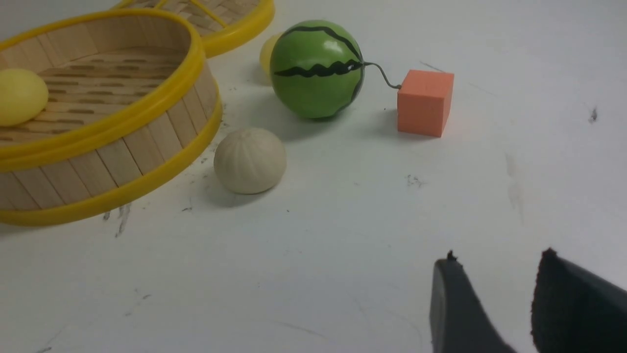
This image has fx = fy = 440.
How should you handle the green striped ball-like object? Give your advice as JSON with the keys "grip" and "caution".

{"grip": "close the fingers gently around opposite sides of its round body", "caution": "it may roll, and the thin dark cord seems to link it to the reddish block, so avoid tugging on it"}

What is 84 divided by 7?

12

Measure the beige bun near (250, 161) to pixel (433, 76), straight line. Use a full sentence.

The segment joining the beige bun near (250, 161) and pixel (433, 76) has a length of 14.8 cm.

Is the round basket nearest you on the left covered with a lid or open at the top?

Open at the top

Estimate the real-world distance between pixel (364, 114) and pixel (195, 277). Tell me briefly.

Straight-line distance, pixel (364, 114) to pixel (195, 277): 18.8 cm.

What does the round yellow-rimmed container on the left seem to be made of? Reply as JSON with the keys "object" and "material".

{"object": "round yellow-rimmed container", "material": "wood or bamboo"}

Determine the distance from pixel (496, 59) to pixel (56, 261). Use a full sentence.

distance from pixel (496, 59) to pixel (56, 261) is roughly 38.7 cm

